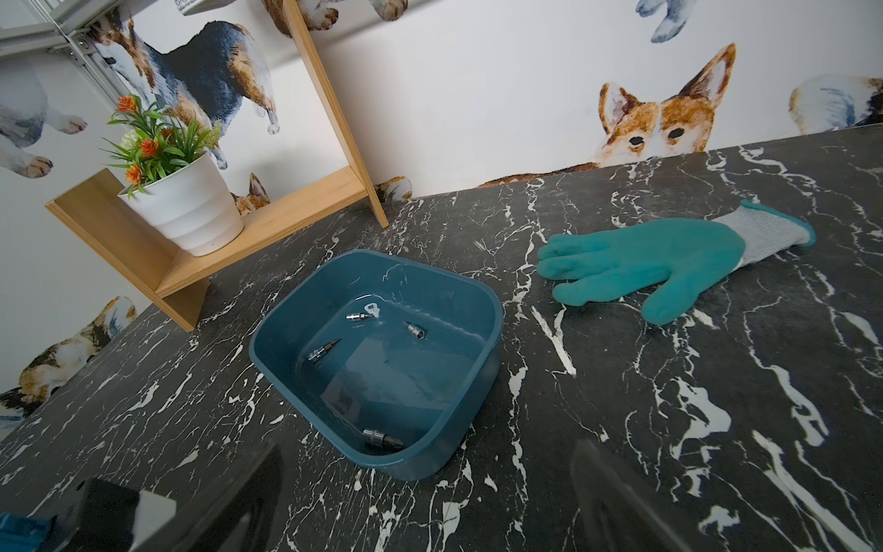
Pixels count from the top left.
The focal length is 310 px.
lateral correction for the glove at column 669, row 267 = right
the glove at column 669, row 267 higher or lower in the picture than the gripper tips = higher
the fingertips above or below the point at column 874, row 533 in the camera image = above
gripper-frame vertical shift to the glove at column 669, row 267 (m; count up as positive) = -0.031
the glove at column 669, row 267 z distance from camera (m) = 0.285
